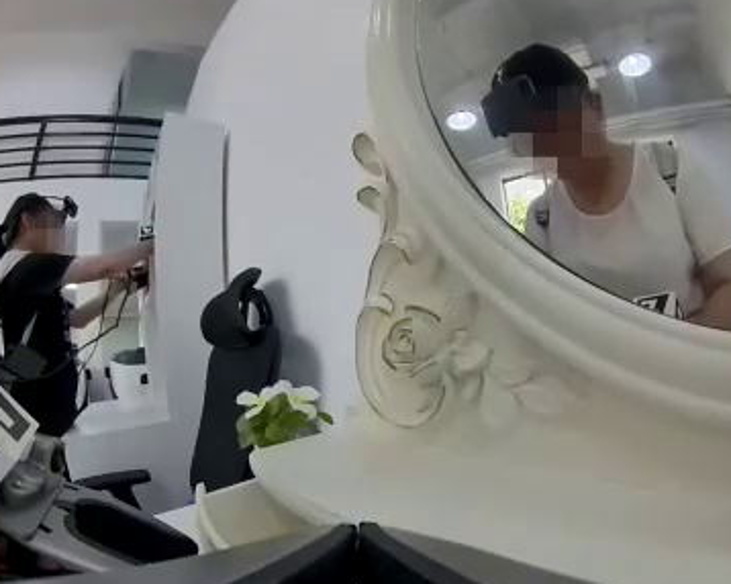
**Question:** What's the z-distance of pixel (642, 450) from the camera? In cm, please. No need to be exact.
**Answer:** Looks like 13 centimeters.

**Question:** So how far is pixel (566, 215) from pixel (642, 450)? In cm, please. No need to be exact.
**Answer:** It comes to 17 centimeters.

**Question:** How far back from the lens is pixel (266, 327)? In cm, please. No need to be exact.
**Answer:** 59 centimeters.

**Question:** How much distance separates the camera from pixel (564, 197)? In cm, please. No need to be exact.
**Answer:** Somewhere near 21 centimeters.

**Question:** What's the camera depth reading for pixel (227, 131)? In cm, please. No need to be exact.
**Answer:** Estimated at 125 centimeters.

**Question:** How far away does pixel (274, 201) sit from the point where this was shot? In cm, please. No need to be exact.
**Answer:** That's 79 centimeters.

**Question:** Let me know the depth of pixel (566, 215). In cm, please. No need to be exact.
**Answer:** It's about 21 centimeters away.

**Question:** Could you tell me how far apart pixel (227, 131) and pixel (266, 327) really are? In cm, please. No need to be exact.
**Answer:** Close to 108 centimeters.

